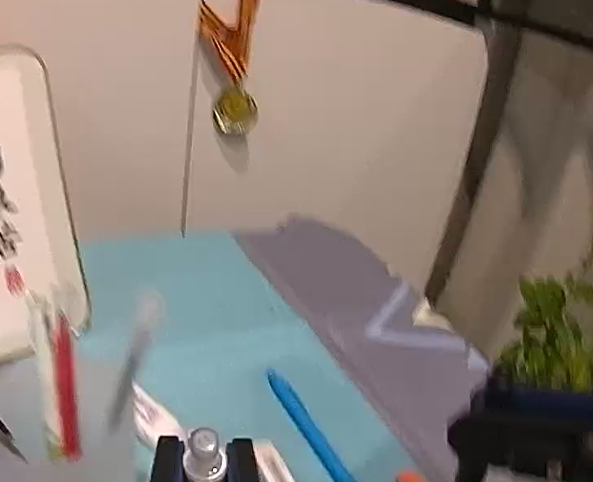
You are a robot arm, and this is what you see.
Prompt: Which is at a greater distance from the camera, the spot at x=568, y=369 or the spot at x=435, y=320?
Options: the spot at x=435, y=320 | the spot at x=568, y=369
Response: the spot at x=568, y=369

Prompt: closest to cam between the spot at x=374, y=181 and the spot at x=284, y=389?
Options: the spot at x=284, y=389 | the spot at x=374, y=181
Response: the spot at x=284, y=389

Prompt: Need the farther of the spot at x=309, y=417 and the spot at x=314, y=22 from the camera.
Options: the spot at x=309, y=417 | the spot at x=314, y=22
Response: the spot at x=314, y=22

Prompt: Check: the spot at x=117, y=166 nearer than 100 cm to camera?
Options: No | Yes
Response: Yes

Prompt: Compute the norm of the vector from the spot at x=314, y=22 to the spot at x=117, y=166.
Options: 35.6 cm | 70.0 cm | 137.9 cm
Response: 35.6 cm

